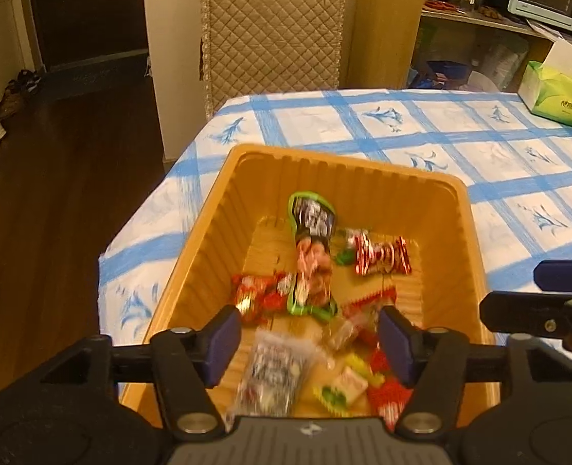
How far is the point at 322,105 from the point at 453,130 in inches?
7.65

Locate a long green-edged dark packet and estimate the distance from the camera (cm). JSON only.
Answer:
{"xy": [313, 249], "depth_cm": 29.3}

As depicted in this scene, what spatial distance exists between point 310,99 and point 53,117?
201.7cm

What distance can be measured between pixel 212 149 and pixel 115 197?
3.855 ft

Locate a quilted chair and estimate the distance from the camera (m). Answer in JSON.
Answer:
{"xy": [271, 18], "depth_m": 0.966}

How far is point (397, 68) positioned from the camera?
101.7 cm

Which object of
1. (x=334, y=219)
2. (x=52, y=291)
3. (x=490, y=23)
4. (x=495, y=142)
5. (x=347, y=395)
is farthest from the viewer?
(x=52, y=291)

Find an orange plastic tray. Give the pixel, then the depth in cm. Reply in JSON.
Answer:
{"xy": [212, 234], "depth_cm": 27.3}

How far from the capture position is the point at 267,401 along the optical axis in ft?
0.735

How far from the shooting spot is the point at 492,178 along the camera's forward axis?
1.399ft

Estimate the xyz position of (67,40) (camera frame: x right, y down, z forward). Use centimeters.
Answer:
(-167.8, -141.3, 228.0)

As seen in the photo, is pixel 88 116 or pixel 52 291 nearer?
pixel 52 291

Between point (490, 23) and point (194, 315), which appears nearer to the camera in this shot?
point (194, 315)

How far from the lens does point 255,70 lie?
1061mm

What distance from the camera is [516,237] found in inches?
14.10

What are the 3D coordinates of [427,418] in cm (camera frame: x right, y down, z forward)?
(2.5, 3.4, 6.0)

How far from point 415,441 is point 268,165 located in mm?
296

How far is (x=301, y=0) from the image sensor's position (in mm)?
951

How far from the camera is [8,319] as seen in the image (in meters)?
1.035

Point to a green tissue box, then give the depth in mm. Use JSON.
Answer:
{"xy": [559, 103], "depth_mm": 535}

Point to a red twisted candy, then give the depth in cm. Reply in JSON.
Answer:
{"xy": [380, 255], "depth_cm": 31.4}

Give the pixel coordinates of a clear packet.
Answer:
[271,373]

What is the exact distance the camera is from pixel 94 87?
6.955 feet
